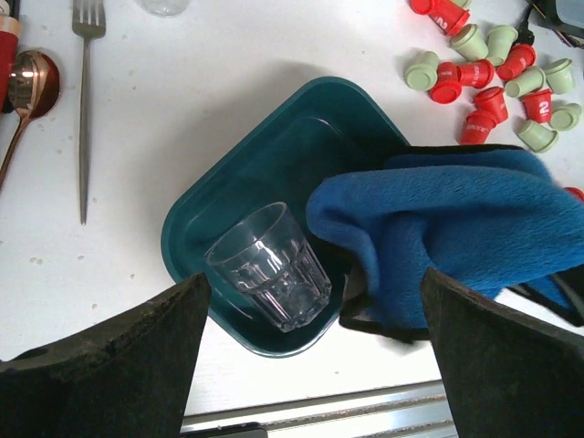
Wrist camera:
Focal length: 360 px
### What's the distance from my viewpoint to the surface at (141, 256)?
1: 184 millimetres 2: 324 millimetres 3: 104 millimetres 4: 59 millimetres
2

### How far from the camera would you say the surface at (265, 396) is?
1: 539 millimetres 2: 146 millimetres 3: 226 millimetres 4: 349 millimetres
4

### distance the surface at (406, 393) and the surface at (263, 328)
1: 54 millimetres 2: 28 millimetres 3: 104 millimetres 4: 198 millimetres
4

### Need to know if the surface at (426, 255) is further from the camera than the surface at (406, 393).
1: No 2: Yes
1

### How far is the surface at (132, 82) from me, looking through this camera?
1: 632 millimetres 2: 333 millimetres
2

